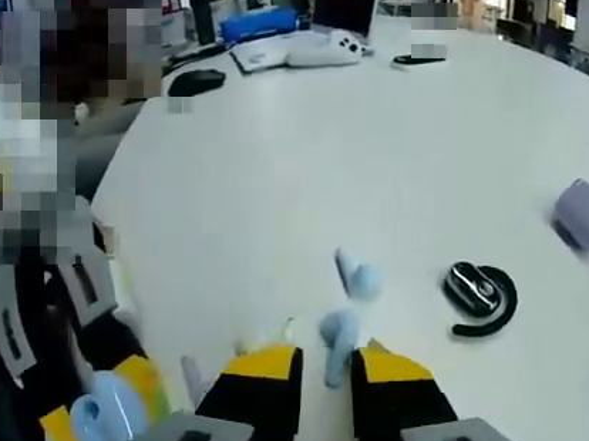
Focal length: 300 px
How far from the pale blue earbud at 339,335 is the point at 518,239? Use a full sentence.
The distance of the point at 518,239 from the pale blue earbud at 339,335 is about 128 mm.

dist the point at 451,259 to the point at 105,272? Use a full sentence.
The vector from the point at 451,259 to the point at 105,272 has a length of 178 mm.

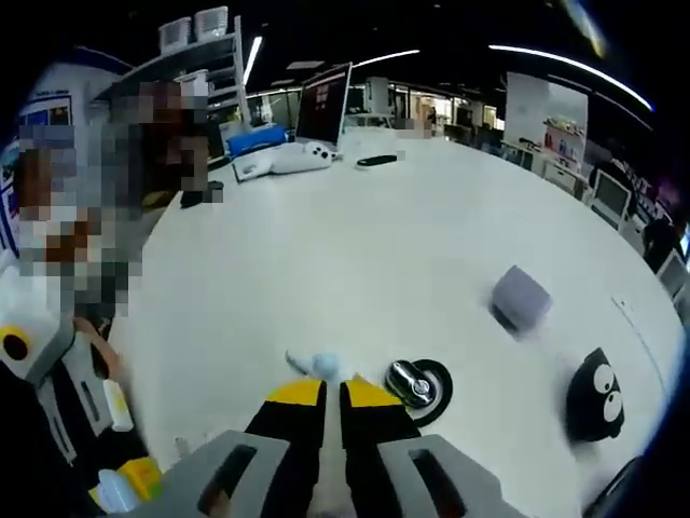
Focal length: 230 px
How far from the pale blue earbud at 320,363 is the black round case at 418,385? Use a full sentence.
The distance of the black round case at 418,385 from the pale blue earbud at 320,363 is about 58 mm.

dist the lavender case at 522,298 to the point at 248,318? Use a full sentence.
The vector from the lavender case at 522,298 to the point at 248,318 has a length of 211 mm.

